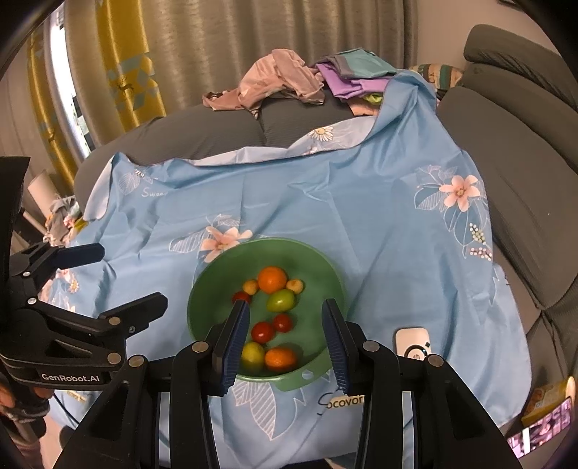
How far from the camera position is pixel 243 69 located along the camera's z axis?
29.36 inches

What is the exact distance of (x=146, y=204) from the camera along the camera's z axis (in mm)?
570

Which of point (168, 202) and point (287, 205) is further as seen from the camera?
point (168, 202)

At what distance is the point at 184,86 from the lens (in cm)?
73.7

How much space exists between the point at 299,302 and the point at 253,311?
0.241 ft

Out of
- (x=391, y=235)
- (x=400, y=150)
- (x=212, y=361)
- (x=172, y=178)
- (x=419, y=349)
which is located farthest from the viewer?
(x=172, y=178)

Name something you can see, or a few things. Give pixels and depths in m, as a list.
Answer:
- bowl [217, 278]: 0.323 m

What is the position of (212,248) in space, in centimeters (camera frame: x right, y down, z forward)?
(-14.2, 0.1, 40.0)

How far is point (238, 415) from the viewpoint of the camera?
0.228 meters

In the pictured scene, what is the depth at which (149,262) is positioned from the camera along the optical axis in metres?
0.413

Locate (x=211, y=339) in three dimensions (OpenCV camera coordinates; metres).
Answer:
(-0.032, 0.038, 0.083)

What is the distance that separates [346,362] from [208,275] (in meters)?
0.273

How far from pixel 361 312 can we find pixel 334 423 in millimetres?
172

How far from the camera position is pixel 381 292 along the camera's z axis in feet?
1.107

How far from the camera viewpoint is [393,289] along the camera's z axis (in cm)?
33.9

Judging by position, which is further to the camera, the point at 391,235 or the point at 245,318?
the point at 391,235

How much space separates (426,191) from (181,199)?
0.655 meters

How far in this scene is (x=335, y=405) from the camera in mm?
227
